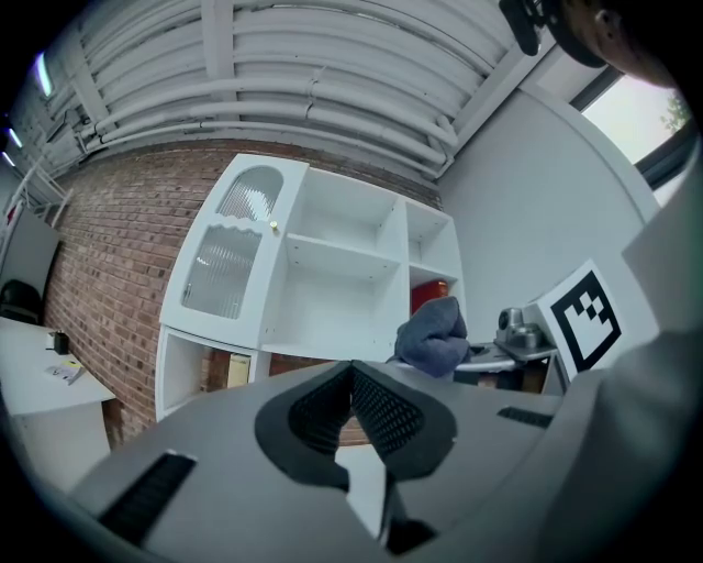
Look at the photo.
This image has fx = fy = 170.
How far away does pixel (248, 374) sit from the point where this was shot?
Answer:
33.5 centimeters.
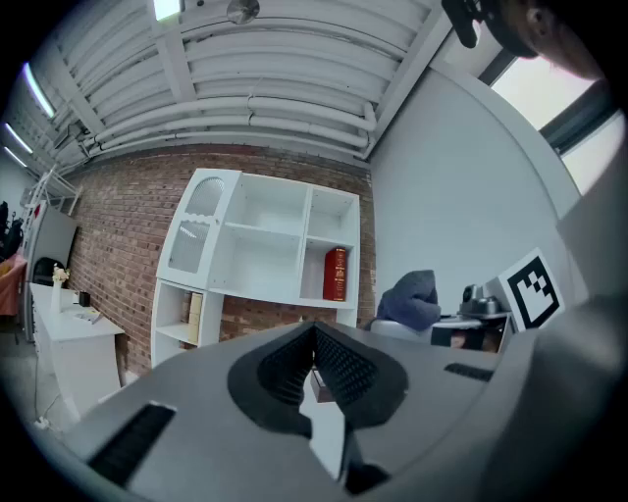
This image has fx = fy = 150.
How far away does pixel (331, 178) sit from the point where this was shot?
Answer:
123.8 centimeters.
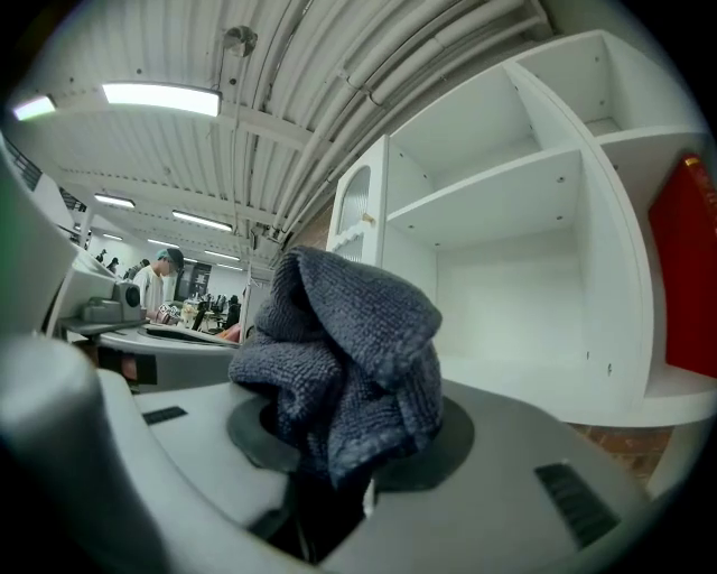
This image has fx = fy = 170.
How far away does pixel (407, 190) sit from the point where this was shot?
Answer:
45.3 centimeters.
